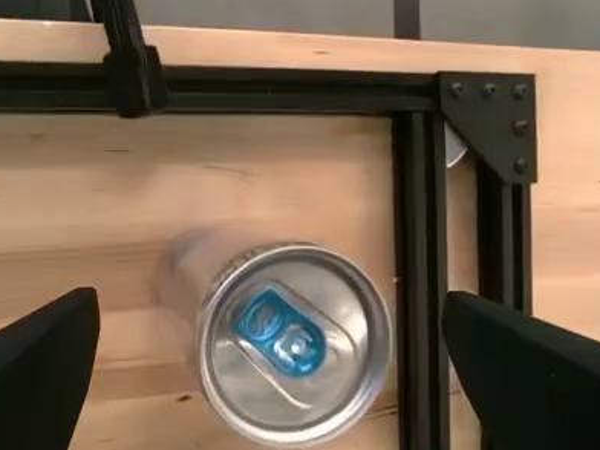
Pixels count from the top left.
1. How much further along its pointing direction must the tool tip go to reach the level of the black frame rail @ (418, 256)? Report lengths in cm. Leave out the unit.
14.9
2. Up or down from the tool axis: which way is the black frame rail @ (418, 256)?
down
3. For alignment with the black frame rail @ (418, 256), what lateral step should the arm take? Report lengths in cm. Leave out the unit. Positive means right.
8.7
